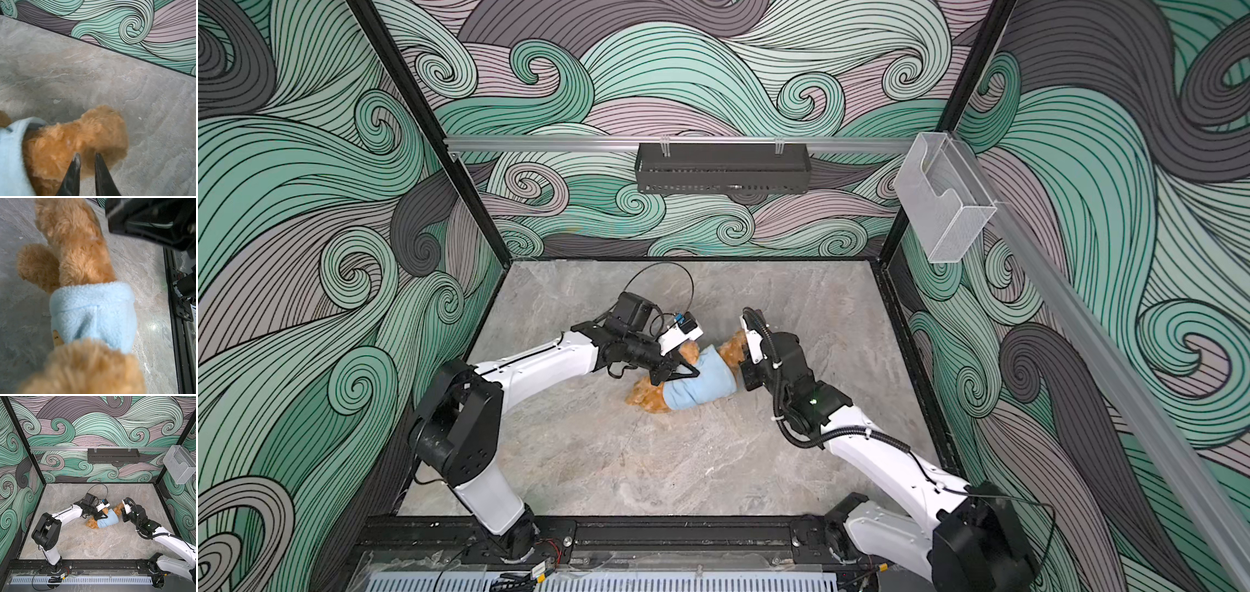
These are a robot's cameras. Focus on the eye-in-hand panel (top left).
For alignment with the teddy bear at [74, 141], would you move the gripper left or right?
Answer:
Left, as far as I can tell.
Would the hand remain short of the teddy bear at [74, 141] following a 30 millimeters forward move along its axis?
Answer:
No.
